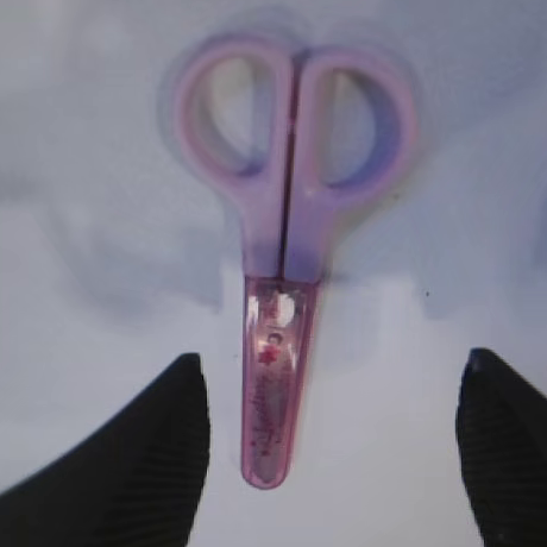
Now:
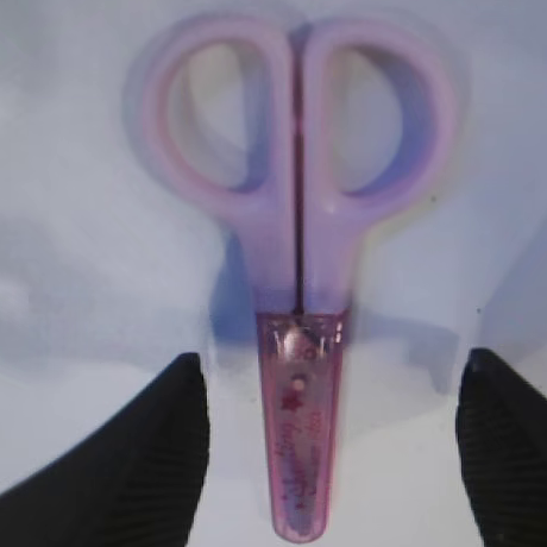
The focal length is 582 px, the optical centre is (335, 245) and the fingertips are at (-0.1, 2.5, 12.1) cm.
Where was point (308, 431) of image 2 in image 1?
[279, 383]
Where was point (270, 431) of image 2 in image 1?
[246, 381]
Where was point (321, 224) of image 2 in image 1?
[303, 206]
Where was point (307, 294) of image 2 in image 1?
[287, 264]
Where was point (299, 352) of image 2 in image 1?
[276, 313]
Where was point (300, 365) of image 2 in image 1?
[276, 325]
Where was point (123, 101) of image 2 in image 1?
[157, 97]
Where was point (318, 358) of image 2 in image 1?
[291, 320]
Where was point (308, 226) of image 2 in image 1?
[293, 207]
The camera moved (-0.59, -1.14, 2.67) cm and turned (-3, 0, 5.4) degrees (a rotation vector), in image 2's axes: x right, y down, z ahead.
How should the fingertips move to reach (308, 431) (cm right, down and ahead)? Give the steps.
Match in image 1: (279, 383)
Lens distortion: small
With the camera's turn undone = (279, 383) rotated by (3, 0, -5.4) degrees = (291, 356)
Parallax in y = 356 - 431 = -75 px
Pixels from centre = 356 - 245 = 111 px
Depth = (focal length × move down - pixels from centre × move ahead) / parallax = (582 × (-1.14) - 111 × 2.67) / (-75) = (-663.48 - 296.37) / (-75) = -959.85 / (-75) = 12.8 cm
Right of the camera = (x - centre x) × depth / focal length = (308 - 335) × 12.8 / 582 = -0.6 cm
Down from the camera = (y - centre y) × depth / focal length = (431 - 245) × 12.8 / 582 = 4.1 cm
Offset = (right, down, depth) - fingertips = (-0.6, 4.1, 12.8) - (-0.1, 2.5, 12.1) = (-0.5, 1.6, 0.7) cm
Would closing now pinch that exact spot? maybe
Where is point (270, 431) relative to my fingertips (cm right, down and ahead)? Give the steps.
Match in image 1: (246, 381)
Lens distortion: small
With the camera's turn undone = (246, 381) rotated by (3, 0, -5.4) degrees = (259, 357)
Parallax in y = 357 - 431 = -74 px
Pixels from centre = 357 - 245 = 112 px
Depth = (focal length × move down - pixels from centre × move ahead) / parallax = (582 × (-1.14) - 112 × 2.67) / (-74) = (-663.48 - 299.04) / (-74) = -962.52 / (-74) = 13.0 cm
Right of the camera = (x - centre x) × depth / focal length = (270 - 335) × 13.0 / 582 = -1.5 cm
Down from the camera = (y - centre y) × depth / focal length = (431 - 245) × 13.0 / 582 = 4.2 cm
Offset = (right, down, depth) - fingertips = (-1.5, 4.2, 13.0) - (-0.1, 2.5, 12.1) = (-1.4, 1.7, 0.9) cm
Would closing now pinch that exact spot? no
